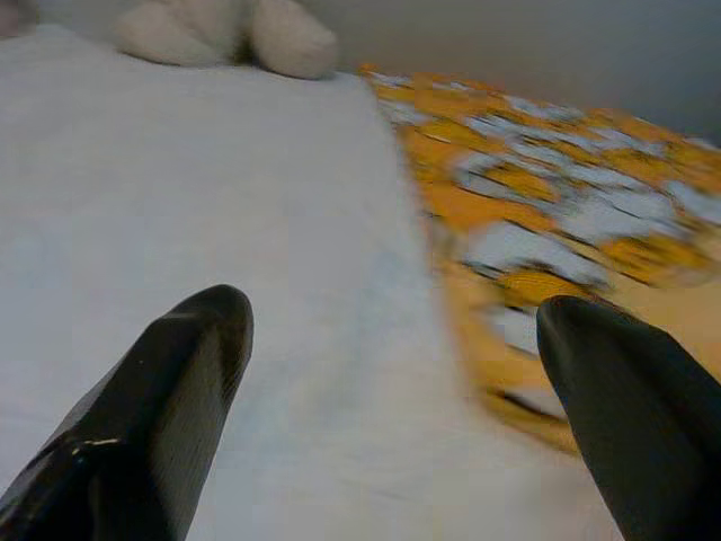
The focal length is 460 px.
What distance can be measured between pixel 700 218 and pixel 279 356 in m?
0.678

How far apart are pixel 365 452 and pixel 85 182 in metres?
0.402

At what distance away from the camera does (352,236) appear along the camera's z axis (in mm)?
462

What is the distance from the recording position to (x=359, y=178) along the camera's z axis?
60.0 cm

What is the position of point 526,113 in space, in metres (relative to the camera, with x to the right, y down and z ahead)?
(0.400, -0.366, 1.097)

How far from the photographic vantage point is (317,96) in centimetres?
94.1

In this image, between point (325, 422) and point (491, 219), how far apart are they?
0.359 metres

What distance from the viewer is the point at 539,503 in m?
0.236

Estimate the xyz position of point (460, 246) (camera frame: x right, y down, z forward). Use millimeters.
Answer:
(103, -20, 470)

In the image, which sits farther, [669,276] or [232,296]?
[669,276]

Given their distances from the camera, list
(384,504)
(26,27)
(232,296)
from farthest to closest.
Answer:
(26,27) → (384,504) → (232,296)

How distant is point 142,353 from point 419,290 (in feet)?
1.095

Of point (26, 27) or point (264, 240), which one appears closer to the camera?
point (264, 240)

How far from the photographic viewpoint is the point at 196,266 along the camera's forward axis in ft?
1.226

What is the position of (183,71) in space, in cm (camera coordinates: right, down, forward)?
(-36.0, -39.4, 92.8)

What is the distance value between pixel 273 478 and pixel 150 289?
179mm

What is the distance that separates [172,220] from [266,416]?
0.246 metres

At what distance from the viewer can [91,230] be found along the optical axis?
0.393 m

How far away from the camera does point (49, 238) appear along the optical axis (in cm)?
37.3

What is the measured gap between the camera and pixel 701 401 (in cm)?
6.2

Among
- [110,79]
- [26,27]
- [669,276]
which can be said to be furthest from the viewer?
[26,27]

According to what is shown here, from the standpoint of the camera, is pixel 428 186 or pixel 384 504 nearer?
pixel 384 504

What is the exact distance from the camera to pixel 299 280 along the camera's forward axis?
1.245ft
